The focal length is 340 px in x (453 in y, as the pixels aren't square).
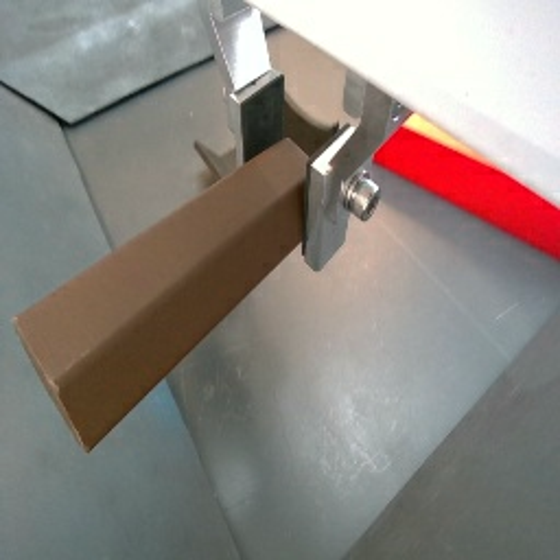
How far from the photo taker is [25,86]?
43.9 centimetres

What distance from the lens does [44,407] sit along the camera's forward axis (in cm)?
21.0

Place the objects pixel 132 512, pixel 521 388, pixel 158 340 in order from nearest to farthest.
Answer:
pixel 158 340 < pixel 132 512 < pixel 521 388

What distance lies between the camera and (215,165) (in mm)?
366

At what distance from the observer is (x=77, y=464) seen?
201 mm

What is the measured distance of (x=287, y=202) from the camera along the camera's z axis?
121 mm

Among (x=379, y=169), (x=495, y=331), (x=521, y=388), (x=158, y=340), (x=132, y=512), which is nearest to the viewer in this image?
(x=158, y=340)

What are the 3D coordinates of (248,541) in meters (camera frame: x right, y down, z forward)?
(-0.018, 0.139, 0.239)

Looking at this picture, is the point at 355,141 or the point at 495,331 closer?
the point at 355,141

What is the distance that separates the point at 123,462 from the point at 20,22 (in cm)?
46.1

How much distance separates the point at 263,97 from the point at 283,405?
0.20 m

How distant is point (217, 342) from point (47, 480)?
0.493 ft

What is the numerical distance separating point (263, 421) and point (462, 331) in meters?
0.19

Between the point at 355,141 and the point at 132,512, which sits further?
the point at 132,512

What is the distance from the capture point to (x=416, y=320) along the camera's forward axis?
12.30 inches

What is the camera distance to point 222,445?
270 millimetres

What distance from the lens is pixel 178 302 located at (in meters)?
0.10

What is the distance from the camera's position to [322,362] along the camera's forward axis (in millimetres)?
298

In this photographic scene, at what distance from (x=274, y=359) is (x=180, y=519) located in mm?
120

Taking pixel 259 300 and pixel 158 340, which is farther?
pixel 259 300

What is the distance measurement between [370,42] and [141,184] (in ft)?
1.28

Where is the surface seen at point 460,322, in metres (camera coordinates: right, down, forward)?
(0.170, 0.029, 0.309)

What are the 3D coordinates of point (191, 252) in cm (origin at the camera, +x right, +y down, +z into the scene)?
(-2.4, -0.6, 10.1)
